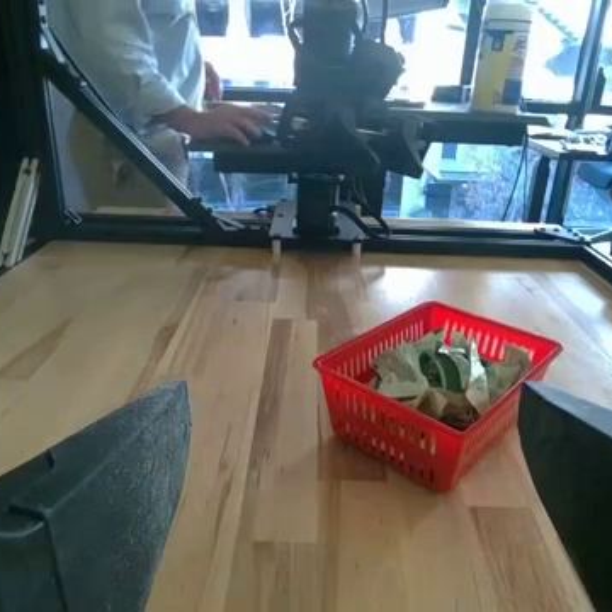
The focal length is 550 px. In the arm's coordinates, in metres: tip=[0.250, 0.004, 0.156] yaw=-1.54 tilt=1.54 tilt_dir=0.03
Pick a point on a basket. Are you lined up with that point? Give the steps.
Basket: pixel (430, 451)
Spot straight below the gripper: below the image
Error right in the image ≈ 0.062 m
Error up in the image ≈ 0.167 m
Image right, in the arm's axes = (cos(yaw), sin(yaw)) = (cos(-1.54), sin(-1.54)) = (0.031, -1.000)
Image up, in the arm's axes = (-sin(yaw), cos(yaw)) = (1.000, 0.031)
Move = error right · image right + error up · image up = 0.062 · (0.031, -1.000) + 0.167 · (1.000, 0.031) = (0.169, -0.057) m
Target = tip + move = (0.250, 0.004) + (0.169, -0.057) = (0.419, -0.053) m
Distance to move = √(0.169² + (-0.057)²) = 0.178 m
Lined up (within 0.02 m)? 0.178 ≥ 0.02, so no
